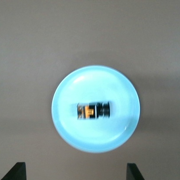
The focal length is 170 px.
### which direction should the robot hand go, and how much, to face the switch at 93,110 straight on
2.2 centimeters right, then 4.0 centimeters up

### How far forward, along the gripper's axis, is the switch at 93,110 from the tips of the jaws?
18.0 centimeters

